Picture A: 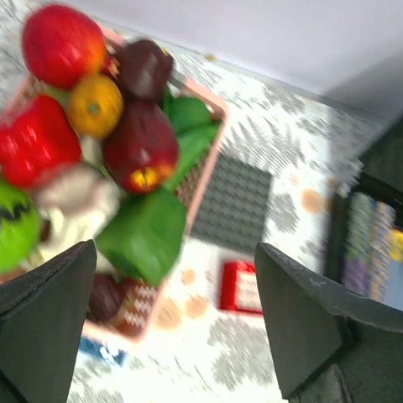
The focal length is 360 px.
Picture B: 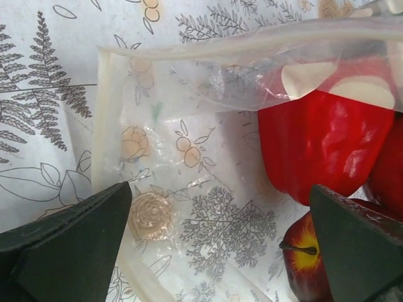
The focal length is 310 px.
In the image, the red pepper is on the right.
